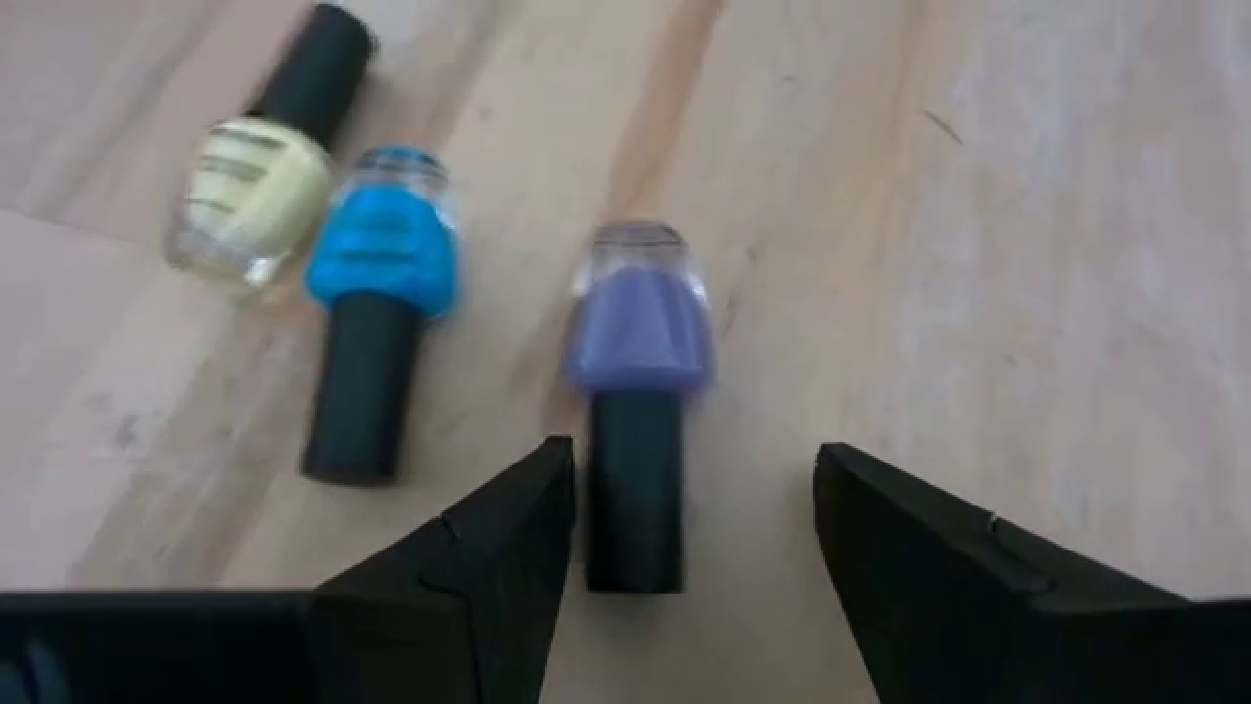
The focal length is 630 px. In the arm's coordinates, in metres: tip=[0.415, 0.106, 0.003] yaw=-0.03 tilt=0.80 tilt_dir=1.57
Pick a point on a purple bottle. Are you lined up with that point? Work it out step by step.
Purple bottle: pixel (640, 372)
Going straight down, the gripper lands at: (688, 464)
Error right in the picture ≈ -0.008 m
Error up in the picture ≈ 0.011 m
Picture right, in the arm's axes = (cos(yaw), sin(yaw)) = (cos(-0.03), sin(-0.03)) = (1.000, -0.030)
Picture up, in the arm's axes = (-sin(yaw), cos(yaw)) = (0.030, 1.000)
Move = error right · picture right + error up · picture up = -0.008 · (1.000, -0.030) + 0.011 · (0.030, 1.000) = (-0.008, 0.011) m
Goal = tip + move = (0.415, 0.106) + (-0.008, 0.011) = (0.407, 0.117) m
Distance to move = √((-0.008)² + 0.011²) = 0.014 m
Lined up (within 0.02 m)? 0.014 < 0.02, so yes
